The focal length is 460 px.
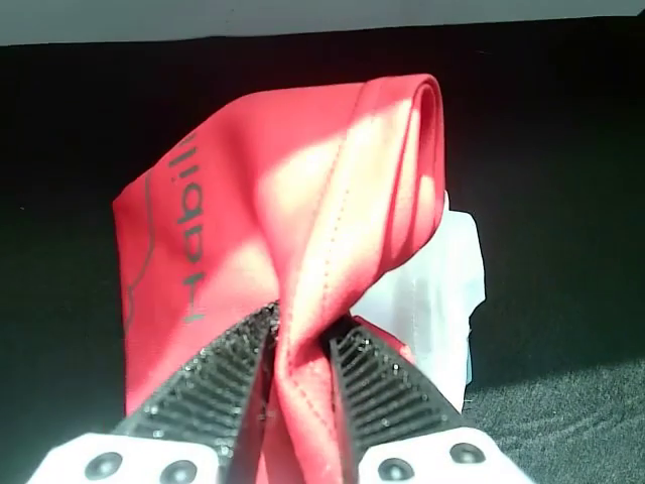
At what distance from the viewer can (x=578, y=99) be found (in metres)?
0.354

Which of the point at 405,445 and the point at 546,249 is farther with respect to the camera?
the point at 546,249

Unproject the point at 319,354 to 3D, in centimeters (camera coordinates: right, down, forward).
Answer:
(0.0, 3.0, 11.5)

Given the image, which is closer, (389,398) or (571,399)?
(389,398)

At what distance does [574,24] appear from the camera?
0.376 meters

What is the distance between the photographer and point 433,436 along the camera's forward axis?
8.0cm

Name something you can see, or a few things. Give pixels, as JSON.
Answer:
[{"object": "red printed fabric shirt", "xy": [303, 171]}]

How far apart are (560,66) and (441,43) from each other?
96 millimetres

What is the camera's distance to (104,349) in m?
0.268

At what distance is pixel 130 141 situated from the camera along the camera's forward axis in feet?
1.010

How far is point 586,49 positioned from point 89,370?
1.403 feet

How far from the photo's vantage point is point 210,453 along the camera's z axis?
0.249 feet

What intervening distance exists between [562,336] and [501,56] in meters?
0.214

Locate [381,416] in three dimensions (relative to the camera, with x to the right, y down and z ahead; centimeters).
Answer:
(1.2, 3.5, 8.8)

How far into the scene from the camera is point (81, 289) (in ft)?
0.905

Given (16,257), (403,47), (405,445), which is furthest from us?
(403,47)

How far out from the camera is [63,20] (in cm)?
31.3
